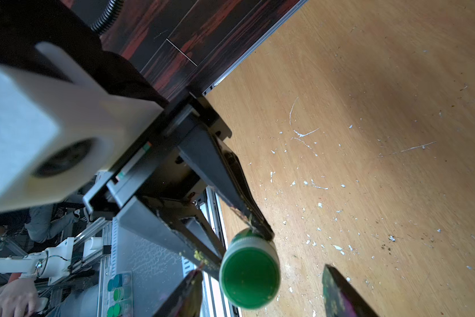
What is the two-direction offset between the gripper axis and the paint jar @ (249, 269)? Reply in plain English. The move is 0.5 centimeters left and 0.4 centimeters up.
